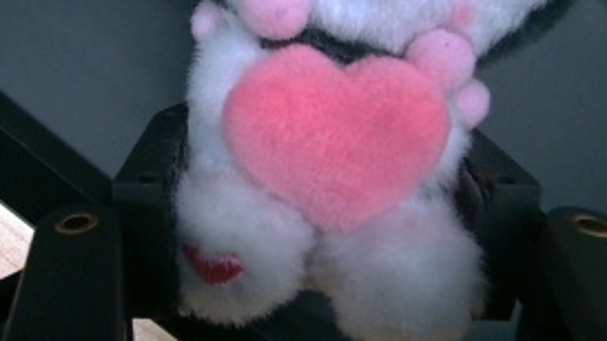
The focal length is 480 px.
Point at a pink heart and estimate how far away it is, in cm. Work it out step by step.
Pixel: (335, 129)
Opposite edges: (254, 67), (418, 184)
Apparent span = √((418 − 254)² + (184 − 67)²) = 201 px
Actual span ≈ 2.8 cm
Distance = focal length × actual span ÷ apparent span = 480 × 2.8 ÷ 201 = 6.7 cm
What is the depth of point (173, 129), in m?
0.092
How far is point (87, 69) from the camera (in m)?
0.131
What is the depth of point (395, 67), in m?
0.062
